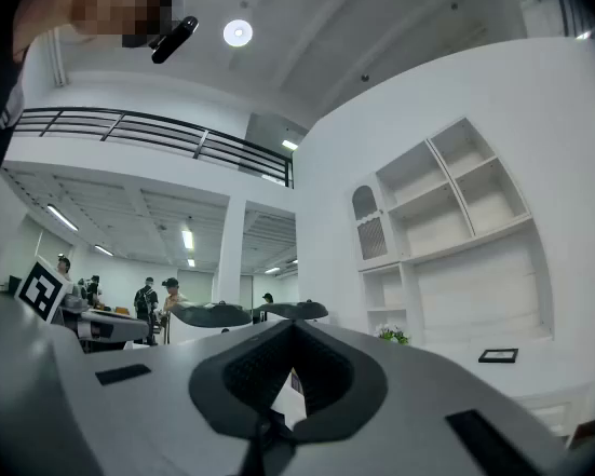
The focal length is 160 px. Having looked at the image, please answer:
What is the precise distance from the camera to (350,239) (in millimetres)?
1476

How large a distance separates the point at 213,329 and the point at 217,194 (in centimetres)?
167.9

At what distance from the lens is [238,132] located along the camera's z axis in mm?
2861

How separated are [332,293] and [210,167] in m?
2.17

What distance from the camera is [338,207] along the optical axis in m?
1.68

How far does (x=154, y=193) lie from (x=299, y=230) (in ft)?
7.81

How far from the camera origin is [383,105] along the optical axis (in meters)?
1.27

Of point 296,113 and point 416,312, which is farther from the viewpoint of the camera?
point 296,113

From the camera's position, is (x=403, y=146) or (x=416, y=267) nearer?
(x=416, y=267)

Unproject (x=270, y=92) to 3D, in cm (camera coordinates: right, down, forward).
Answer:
(-67.6, -365.9, 325.6)

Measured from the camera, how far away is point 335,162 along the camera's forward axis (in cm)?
183.3

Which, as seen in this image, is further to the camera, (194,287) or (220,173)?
(194,287)

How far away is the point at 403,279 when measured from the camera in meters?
0.79

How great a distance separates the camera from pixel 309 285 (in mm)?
1903

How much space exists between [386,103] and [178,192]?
261.7 centimetres

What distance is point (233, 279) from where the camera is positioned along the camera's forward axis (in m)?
1.71

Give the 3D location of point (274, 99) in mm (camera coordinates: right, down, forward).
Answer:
(-557, -3403, 3285)

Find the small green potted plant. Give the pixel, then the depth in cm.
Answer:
(389, 334), 63.6 cm
